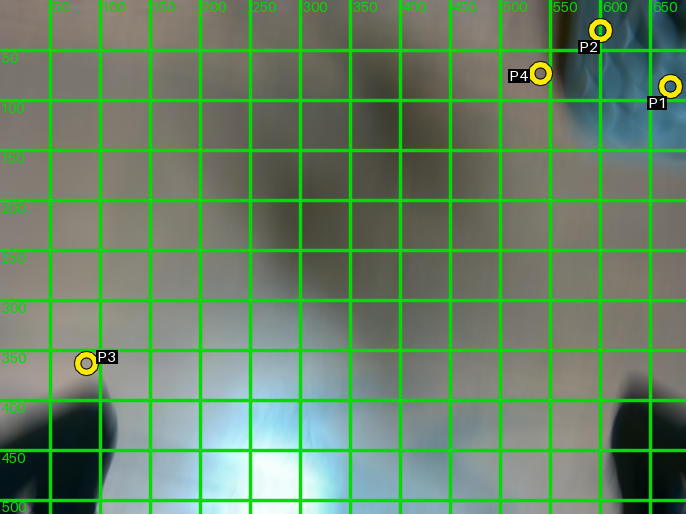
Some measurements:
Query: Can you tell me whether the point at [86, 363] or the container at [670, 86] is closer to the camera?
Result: container at [670, 86]
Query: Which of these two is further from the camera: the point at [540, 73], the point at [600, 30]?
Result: point at [540, 73]
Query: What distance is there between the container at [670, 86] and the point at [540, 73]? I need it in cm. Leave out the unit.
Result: 11.2
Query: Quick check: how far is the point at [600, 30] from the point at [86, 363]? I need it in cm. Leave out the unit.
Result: 35.2
